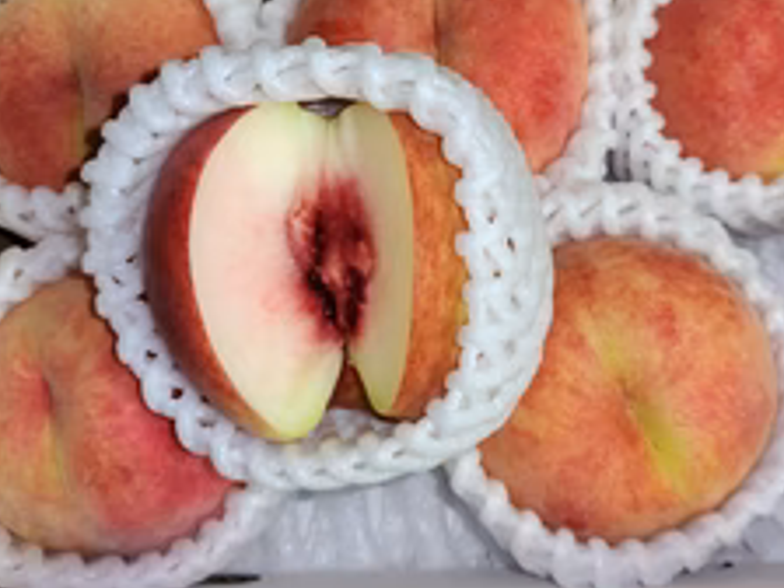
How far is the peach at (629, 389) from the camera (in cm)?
26.2
